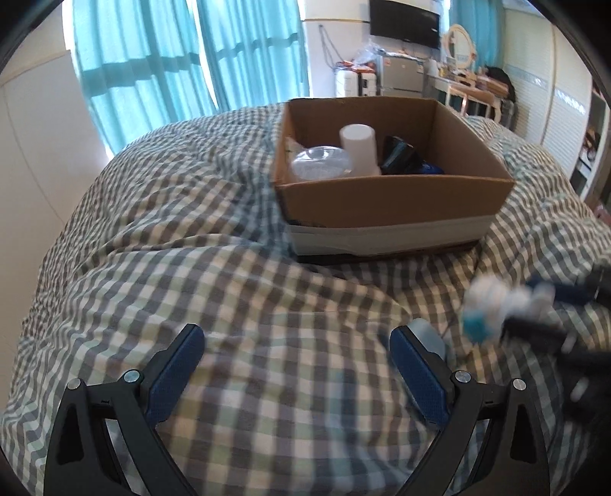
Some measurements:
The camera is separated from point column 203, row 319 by 12.4 cm.
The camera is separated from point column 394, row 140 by 23.0 cm.
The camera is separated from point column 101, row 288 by 12.3 cm.
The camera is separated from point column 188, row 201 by 21.9 cm.
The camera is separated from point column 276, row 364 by 11.7 cm.
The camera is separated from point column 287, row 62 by 160.3 cm.
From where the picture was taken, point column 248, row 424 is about 8.6 cm away.
